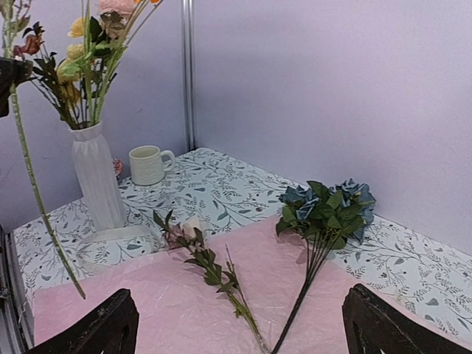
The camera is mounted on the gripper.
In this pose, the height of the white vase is 22.7cm.
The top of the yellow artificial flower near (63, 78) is 35.8cm above the table.
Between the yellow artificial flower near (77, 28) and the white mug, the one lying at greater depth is the white mug.
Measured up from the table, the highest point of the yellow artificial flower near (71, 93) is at 31.9cm.
